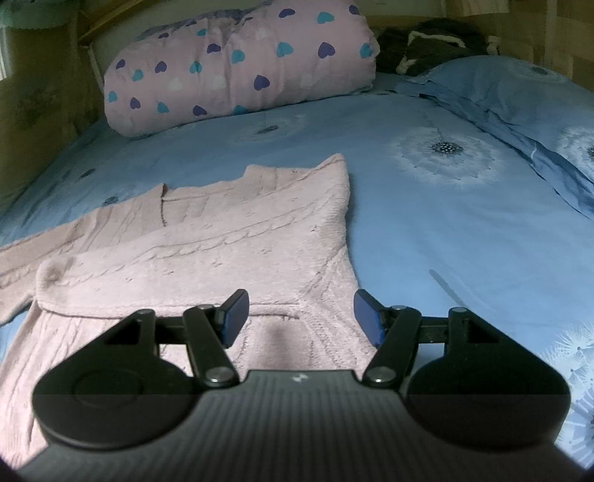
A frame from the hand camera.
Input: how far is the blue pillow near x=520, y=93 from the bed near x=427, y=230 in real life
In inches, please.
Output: approximately 17.0 inches
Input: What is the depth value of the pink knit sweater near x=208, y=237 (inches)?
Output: approximately 10.7 inches
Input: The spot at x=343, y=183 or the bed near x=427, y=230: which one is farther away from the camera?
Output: the spot at x=343, y=183
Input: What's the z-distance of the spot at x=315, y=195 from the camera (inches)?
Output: approximately 11.1 inches
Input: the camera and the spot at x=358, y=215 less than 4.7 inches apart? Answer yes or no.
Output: no
